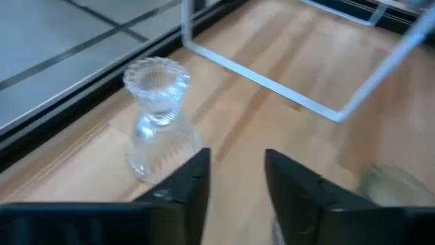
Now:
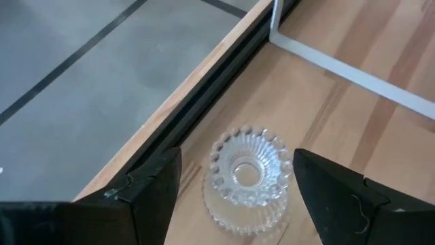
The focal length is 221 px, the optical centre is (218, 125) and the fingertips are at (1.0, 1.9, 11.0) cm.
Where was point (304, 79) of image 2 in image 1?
[206, 71]
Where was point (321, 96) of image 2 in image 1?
[217, 81]
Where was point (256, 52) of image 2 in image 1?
[170, 51]
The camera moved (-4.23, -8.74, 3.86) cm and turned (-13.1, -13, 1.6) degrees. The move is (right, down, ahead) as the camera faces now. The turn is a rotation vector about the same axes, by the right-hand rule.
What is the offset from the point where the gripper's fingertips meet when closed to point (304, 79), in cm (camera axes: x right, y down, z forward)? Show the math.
In image 1: (206, 71)
Lens distortion: small
Corrected for the turn = (206, 71) rotated by (13.1, 13, -1.6) degrees = (256, 12)
Parallax in y = 12 - 79 = -67 px
Pixels from centre = 12 - 125 = -113 px
Depth = (focal length × move down - pixels from centre × move ahead) / parallax = (221 × (-8.74) - (-113) × 3.86) / (-67) = (-1931.54 - (-436.18)) / (-67) = -1495.36 / (-67) = 22.3 cm
Right of the camera = (x - centre x) × depth / focal length = (304 - 218) × 22.3 / 221 = 8.7 cm
Down from the camera = (y - centre y) × depth / focal length = (79 - 125) × 22.3 / 221 = -4.6 cm
Offset = (right, down, depth) - fingertips = (8.7, -4.6, 22.3) - (1.0, 1.9, 11.0) = (7.7, -6.5, 11.3) cm
If I closed now, would that point be between the fingertips? no
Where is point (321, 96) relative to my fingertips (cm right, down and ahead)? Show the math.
In image 1: (217, 81)
Lens distortion: small
Corrected for the turn = (217, 81) rotated by (13.1, 13, -1.6) degrees = (268, 22)
Parallax in y = 22 - 96 = -74 px
Pixels from centre = 22 - 125 = -103 px
Depth = (focal length × move down - pixels from centre × move ahead) / parallax = (221 × (-8.74) - (-103) × 3.86) / (-74) = (-1931.54 - (-397.58)) / (-74) = -1533.96 / (-74) = 20.7 cm
Right of the camera = (x - centre x) × depth / focal length = (321 - 218) × 20.7 / 221 = 9.6 cm
Down from the camera = (y - centre y) × depth / focal length = (96 - 125) × 20.7 / 221 = -2.7 cm
Offset = (right, down, depth) - fingertips = (9.6, -2.7, 20.7) - (1.0, 1.9, 11.0) = (8.6, -4.6, 9.7) cm
If I closed now, would that point be between the fingertips? no
